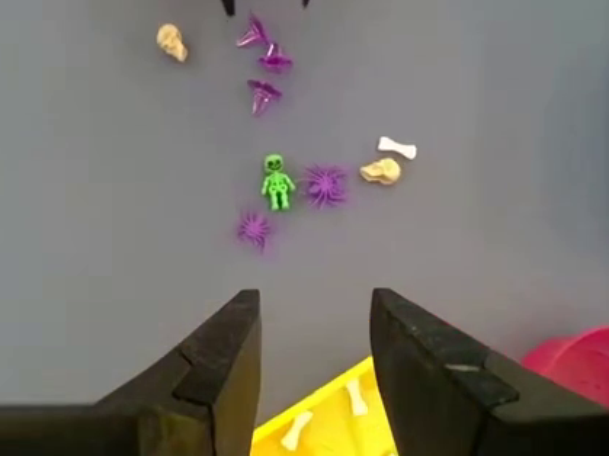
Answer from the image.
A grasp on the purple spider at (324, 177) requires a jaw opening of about 26 mm.
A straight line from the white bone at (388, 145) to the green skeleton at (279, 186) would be 78 mm long.
